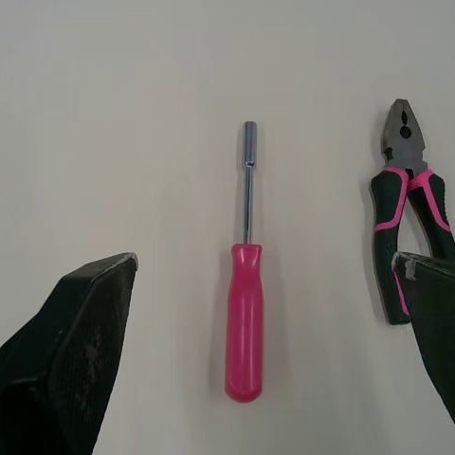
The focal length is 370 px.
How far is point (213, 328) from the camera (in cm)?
22.4
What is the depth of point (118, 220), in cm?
24.1
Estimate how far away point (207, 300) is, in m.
0.229
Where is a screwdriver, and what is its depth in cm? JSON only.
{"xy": [245, 317], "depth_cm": 21.1}
